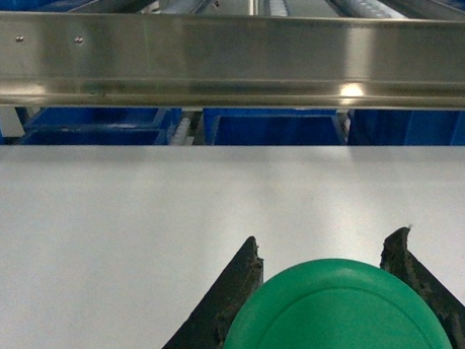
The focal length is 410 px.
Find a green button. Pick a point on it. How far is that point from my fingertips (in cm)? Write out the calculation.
Where the fingertips would meet: at (321, 248), depth ≈ 10.1 cm
Green button: at (333, 326), depth ≈ 6.5 cm
Forward = object depth − fingertip depth = 6.5 − 10.1 = -3.6 cm
Right of the fingertips ≈ -0.1 cm
Down from the fingertips ≈ 0.4 cm
Distance = √(forward² + right² + down²) = √((-3.6)² + (-0.1)² + 0.4²) = 3.6 cm
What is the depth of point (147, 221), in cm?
42.5
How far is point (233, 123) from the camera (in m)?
1.113
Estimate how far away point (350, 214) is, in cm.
44.5
